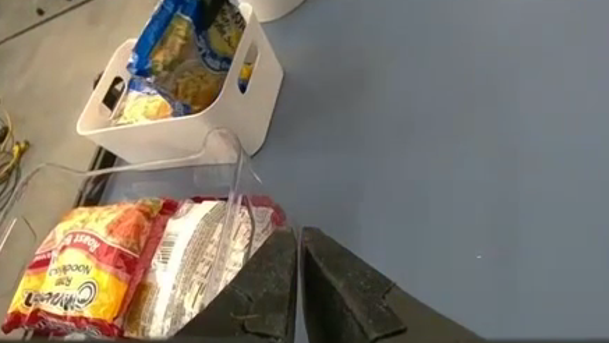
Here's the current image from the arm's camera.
Which is farther away in this picture, point 303,39 or point 119,34?
point 119,34

Guess how far point 336,96 is from the lens.
42.5cm

Which one's further back, point 29,109 or point 372,103?
point 29,109

Between point 336,96 and point 119,34, how far is it?
283.4cm

Say the depth of point 574,29.
35.4cm

How far off is point 181,223 from whoever took this picture?
33.2cm

